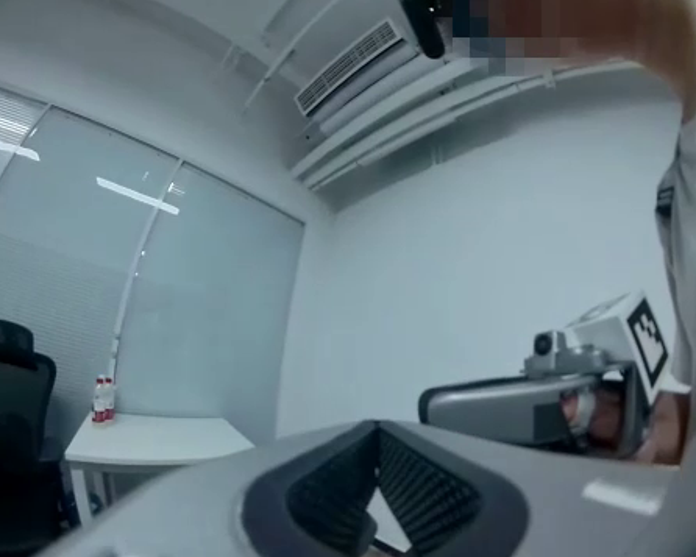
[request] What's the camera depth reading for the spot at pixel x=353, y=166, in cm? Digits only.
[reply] 180
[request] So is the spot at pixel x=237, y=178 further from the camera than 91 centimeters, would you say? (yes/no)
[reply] yes
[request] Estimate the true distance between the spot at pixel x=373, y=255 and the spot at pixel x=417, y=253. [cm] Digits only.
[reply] 35
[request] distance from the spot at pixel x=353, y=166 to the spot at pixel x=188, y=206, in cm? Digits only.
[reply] 123
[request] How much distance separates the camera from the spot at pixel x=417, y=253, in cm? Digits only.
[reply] 142
